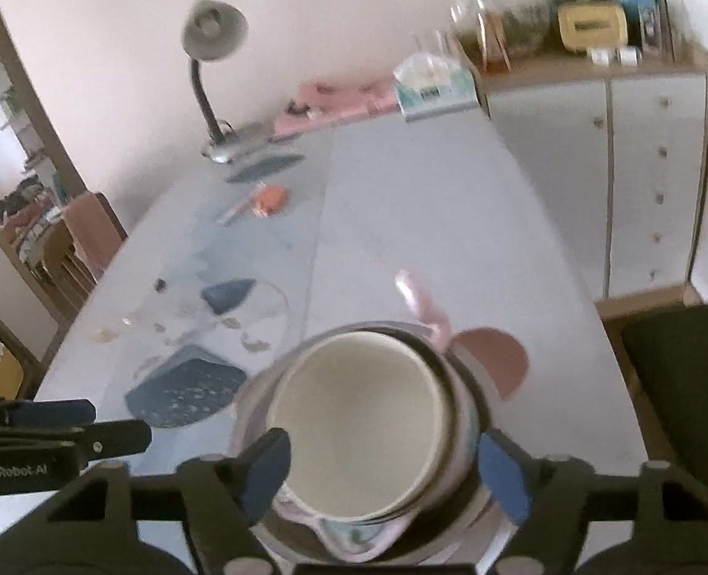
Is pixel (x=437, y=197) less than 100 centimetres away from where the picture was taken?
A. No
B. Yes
B
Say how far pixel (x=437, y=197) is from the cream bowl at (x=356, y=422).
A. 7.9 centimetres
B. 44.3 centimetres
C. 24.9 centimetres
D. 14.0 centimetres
B
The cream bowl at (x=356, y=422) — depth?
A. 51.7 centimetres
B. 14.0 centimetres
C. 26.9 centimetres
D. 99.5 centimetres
C
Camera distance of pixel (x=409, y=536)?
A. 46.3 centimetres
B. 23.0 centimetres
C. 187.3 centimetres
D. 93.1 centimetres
B
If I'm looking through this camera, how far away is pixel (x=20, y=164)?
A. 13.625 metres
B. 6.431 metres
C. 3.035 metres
C
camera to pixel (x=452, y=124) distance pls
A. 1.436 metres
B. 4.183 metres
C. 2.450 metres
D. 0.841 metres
D
